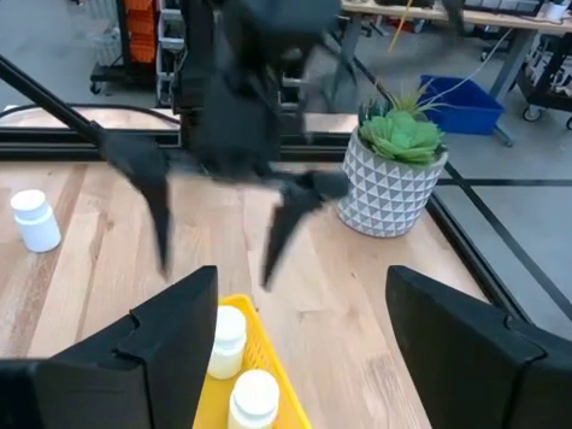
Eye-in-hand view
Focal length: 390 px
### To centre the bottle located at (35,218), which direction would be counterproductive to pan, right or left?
Right

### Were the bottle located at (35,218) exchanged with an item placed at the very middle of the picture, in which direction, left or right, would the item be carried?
Left

